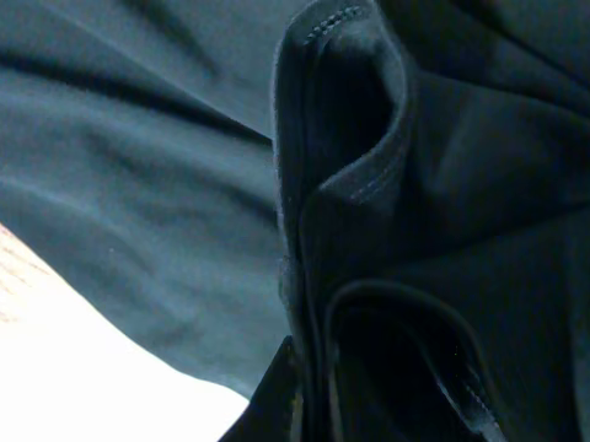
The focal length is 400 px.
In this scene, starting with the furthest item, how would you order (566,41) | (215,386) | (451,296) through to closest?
(215,386), (451,296), (566,41)

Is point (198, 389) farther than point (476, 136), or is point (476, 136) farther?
point (198, 389)

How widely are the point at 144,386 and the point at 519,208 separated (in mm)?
185

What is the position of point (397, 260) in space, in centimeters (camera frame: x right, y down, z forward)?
(3.5, 1.4, 13.4)

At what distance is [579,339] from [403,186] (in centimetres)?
8.3

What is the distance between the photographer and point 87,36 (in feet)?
0.475

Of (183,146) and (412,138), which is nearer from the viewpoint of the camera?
(412,138)

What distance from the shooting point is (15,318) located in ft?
0.693

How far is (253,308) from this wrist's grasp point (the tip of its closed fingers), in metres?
0.071

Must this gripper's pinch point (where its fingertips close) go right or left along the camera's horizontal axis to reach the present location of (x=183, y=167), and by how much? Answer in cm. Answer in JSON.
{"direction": "left", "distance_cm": 4.6}

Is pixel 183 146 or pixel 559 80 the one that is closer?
pixel 559 80

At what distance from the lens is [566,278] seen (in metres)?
0.129

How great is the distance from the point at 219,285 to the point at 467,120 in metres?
0.109

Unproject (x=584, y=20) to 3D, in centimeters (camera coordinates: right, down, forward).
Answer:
(8.5, -5.9, 11.1)

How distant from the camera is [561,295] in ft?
0.429

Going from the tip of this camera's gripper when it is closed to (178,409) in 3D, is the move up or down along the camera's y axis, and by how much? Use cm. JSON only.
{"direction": "down", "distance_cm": 5.8}

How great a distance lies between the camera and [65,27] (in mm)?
146

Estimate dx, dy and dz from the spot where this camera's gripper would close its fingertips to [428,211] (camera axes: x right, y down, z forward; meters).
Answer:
(0.039, -0.037, 0.036)

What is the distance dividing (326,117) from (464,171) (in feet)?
0.158

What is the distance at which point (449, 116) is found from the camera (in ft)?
0.401

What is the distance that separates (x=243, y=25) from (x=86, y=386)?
7.49 inches

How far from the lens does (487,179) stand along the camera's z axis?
0.415 feet

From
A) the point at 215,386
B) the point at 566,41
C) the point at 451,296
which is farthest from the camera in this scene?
the point at 215,386

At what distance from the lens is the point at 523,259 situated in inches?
5.12

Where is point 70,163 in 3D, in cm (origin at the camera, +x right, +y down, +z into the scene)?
(-8.8, -2.2, 16.1)

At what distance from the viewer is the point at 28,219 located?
0.598ft

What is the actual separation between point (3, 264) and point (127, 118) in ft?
0.382
